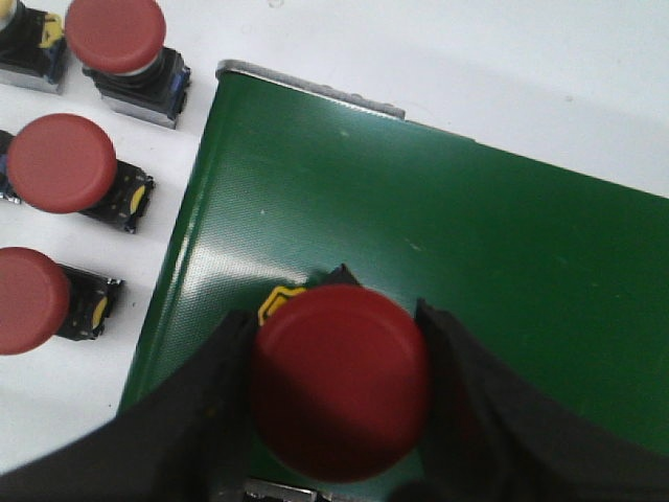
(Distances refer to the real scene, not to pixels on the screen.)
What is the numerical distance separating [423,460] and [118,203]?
172mm

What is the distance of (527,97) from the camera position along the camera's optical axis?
0.996 feet

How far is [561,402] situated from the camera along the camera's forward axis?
8.27 inches

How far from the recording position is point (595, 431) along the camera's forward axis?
0.240 feet

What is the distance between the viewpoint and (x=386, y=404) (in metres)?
0.103

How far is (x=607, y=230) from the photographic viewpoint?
223mm

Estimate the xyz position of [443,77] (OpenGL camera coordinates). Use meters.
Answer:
(0.063, 0.087, -0.298)

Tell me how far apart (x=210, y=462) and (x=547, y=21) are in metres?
0.319

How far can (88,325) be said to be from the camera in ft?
0.717

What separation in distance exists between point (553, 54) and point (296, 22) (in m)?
0.155

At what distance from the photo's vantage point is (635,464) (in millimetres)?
64

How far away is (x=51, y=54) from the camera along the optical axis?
244mm

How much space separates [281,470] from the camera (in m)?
0.191

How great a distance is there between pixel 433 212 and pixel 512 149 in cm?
11.0

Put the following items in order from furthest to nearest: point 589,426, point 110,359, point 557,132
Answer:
point 557,132
point 110,359
point 589,426

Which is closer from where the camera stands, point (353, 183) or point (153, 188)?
point (353, 183)

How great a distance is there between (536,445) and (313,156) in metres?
0.158

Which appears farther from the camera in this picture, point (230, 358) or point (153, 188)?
point (153, 188)

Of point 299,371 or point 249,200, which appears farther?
point 249,200

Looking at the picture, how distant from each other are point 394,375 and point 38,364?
215mm

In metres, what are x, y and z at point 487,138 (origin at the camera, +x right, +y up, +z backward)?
(0.088, 0.051, -0.296)

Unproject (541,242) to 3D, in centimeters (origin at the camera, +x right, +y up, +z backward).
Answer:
(8.8, -0.6, -21.9)

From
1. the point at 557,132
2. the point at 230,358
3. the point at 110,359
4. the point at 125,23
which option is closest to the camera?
the point at 230,358
